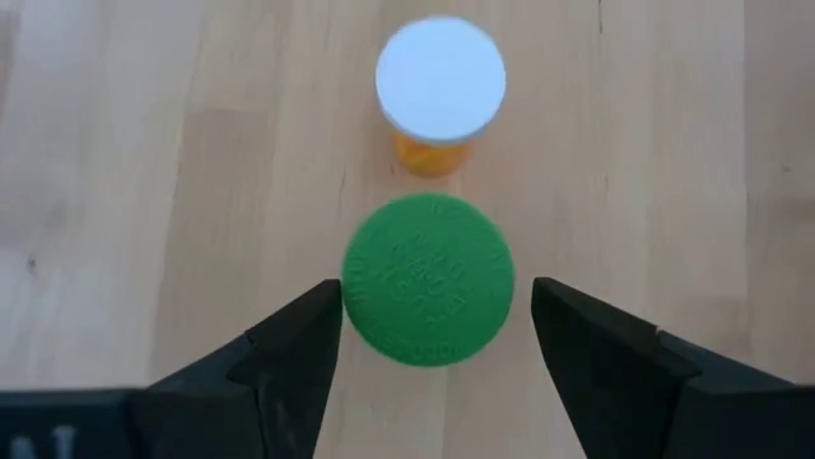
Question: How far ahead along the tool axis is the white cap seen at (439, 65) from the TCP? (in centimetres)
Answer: The forward distance from the fingertips along the gripper's axis to the white cap seen at (439, 65) is 4.9 centimetres.

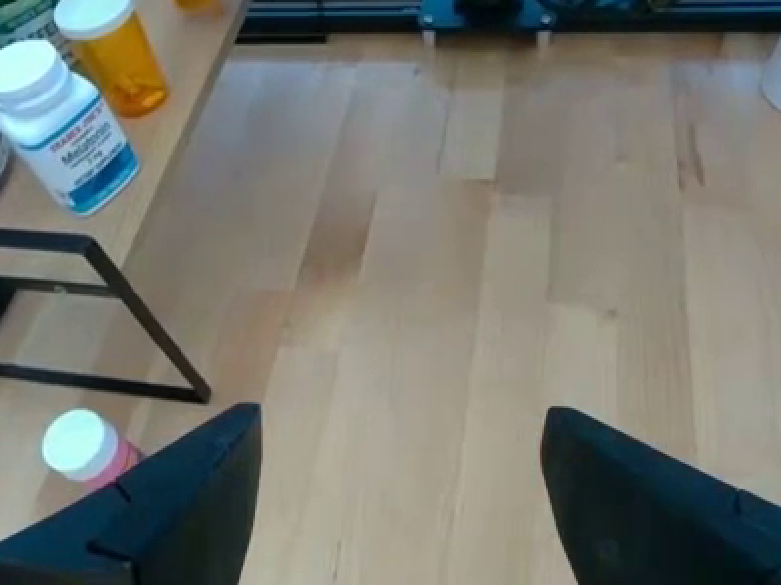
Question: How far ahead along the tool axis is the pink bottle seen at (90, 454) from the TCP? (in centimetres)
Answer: The forward distance from the fingertips along the gripper's axis to the pink bottle seen at (90, 454) is 22.1 centimetres.

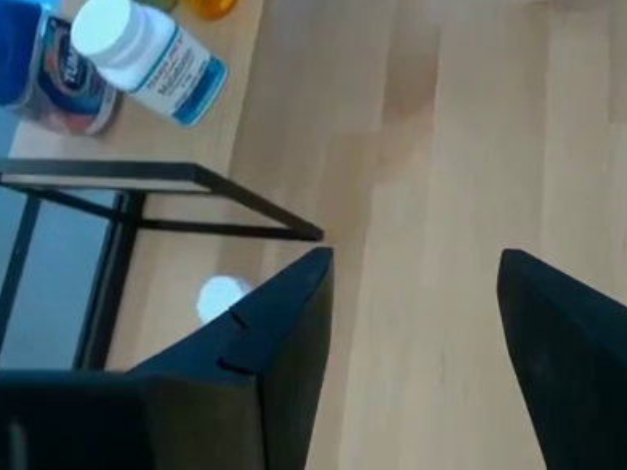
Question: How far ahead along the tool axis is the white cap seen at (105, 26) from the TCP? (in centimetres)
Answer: The forward distance from the fingertips along the gripper's axis to the white cap seen at (105, 26) is 18.2 centimetres.

